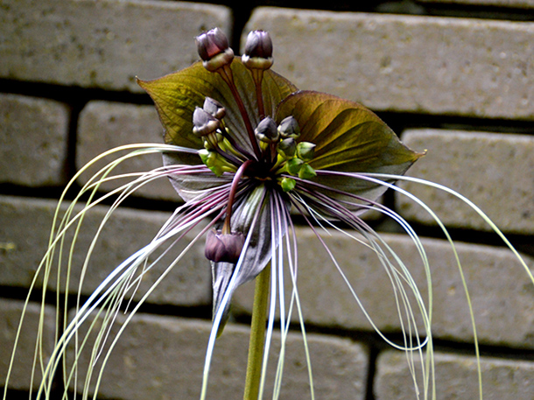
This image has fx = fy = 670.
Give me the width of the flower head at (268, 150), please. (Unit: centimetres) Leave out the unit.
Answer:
17.7
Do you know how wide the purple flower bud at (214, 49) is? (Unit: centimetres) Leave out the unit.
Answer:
2.4
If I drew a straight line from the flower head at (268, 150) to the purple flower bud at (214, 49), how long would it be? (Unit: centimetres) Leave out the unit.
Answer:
7.5
